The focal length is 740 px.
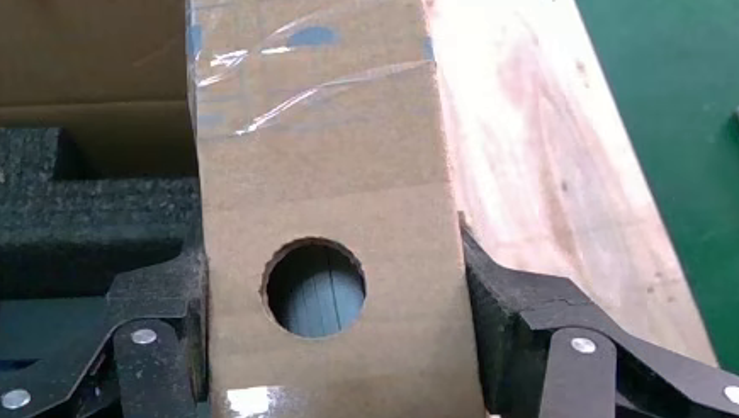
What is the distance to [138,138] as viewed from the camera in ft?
1.474

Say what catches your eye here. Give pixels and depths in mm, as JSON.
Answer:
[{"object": "black foam", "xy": [19, 233], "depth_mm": 390}]

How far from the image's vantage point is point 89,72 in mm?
399

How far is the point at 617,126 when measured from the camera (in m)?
1.294

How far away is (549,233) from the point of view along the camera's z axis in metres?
1.198

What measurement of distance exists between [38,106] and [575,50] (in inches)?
43.12

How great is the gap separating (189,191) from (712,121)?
4.415ft

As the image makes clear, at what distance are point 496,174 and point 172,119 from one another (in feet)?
2.782

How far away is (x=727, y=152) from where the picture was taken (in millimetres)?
1485

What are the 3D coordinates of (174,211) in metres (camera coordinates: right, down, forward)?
(-0.106, 0.001, 0.393)

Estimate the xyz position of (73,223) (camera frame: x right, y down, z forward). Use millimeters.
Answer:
(-163, 8, 392)

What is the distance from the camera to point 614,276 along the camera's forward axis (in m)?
1.189

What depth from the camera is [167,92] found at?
0.422 metres

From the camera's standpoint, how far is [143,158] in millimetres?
467
